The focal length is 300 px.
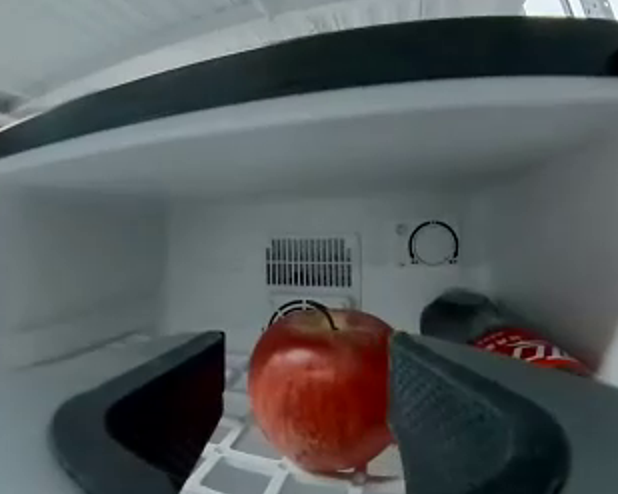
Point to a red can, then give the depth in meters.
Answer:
(533, 351), 0.118 meters

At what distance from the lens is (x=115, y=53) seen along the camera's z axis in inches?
84.09

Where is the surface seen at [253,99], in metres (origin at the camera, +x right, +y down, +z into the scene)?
(-0.017, -0.045, 0.085)

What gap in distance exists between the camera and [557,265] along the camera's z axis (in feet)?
0.453

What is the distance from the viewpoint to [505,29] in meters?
0.063

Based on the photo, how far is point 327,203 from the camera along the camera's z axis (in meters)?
0.287

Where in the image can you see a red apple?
(321,389)

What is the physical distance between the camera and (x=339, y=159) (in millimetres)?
134

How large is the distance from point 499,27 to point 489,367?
93 millimetres

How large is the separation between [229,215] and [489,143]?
262 millimetres

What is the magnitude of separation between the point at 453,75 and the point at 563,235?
0.116m

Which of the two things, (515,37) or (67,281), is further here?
(67,281)

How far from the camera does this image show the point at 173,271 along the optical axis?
13.38 inches

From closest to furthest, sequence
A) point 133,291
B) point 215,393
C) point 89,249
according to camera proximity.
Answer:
point 215,393, point 89,249, point 133,291

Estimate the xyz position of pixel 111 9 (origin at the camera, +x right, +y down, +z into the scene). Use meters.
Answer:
(-1.573, -1.787, 1.617)

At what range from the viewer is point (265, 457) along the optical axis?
0.479 ft

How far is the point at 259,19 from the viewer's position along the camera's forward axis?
5.886 feet

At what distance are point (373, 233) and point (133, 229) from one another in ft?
0.793

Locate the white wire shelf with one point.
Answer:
(251, 481)

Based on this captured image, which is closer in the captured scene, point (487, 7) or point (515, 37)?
point (515, 37)
